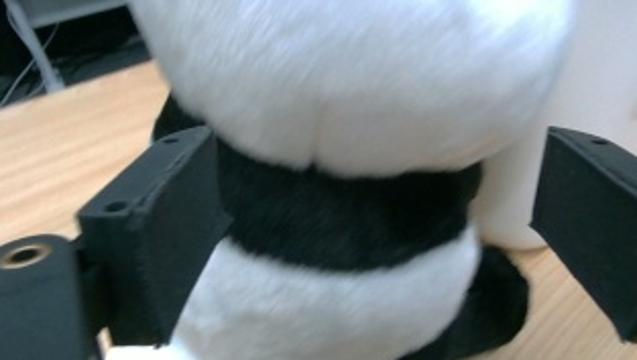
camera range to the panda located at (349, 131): 105 millimeters
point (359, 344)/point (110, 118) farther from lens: point (110, 118)
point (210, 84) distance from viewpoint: 111 millimeters
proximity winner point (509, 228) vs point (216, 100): point (216, 100)
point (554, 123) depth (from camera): 172 millimeters
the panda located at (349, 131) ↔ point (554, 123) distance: 112 millimeters
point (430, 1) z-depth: 85 millimeters
